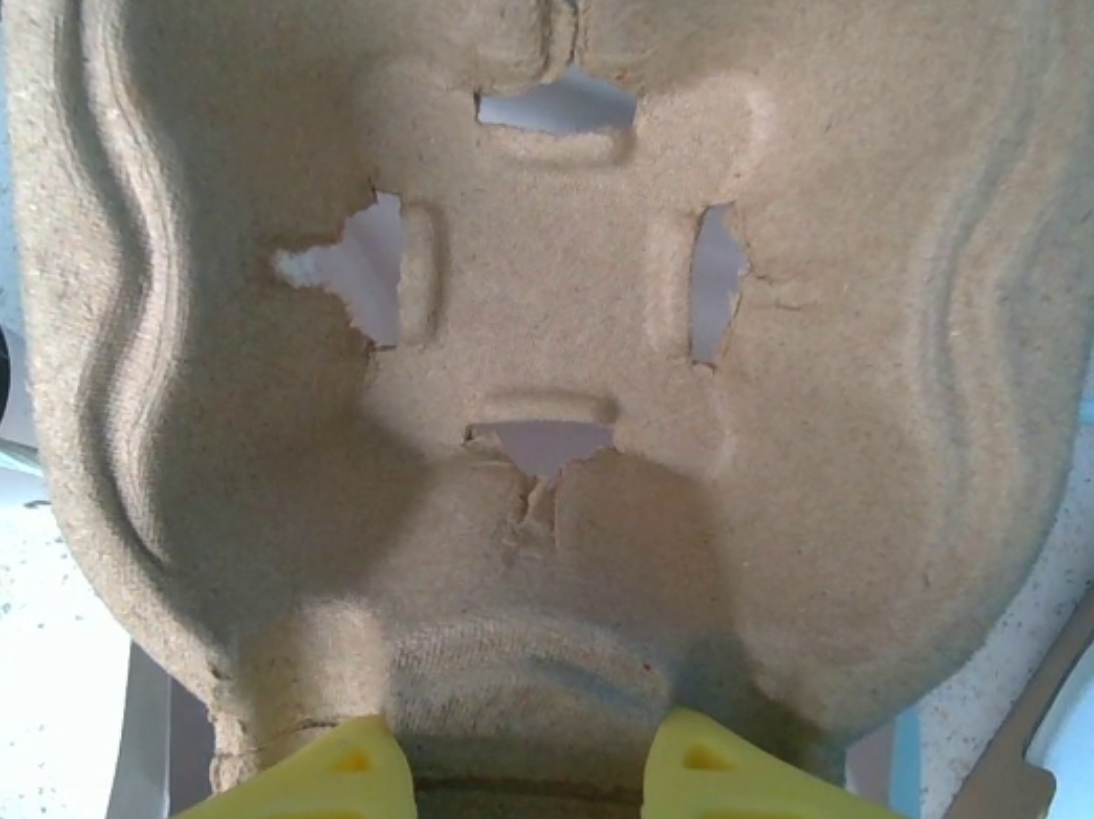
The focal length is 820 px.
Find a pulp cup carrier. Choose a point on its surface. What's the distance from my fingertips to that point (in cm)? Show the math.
Where the fingertips would meet: pixel (530, 765), depth ≈ 9.3 cm
Pulp cup carrier: pixel (558, 264), depth ≈ 11.7 cm
Ahead = object depth − fingertip depth = 11.7 − 9.3 = 2.4 cm
Right of the fingertips ≈ 0.4 cm
Down from the fingertips ≈ -6.2 cm
Distance = √(ahead² + right² + down²) = √(2.4² + 0.4² + (-6.2)²) = 6.7 cm
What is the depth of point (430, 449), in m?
0.119
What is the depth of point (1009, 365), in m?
0.080
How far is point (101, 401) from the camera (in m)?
0.084
